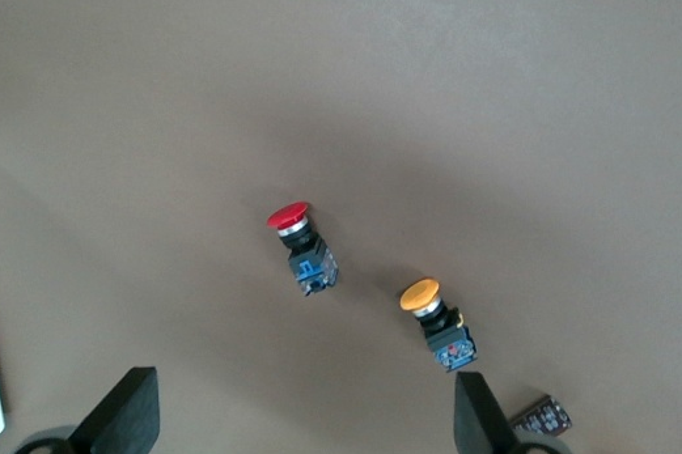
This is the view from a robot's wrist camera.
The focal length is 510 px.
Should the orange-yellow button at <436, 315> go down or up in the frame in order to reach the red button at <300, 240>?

up

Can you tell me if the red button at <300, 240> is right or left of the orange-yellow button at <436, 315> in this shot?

left

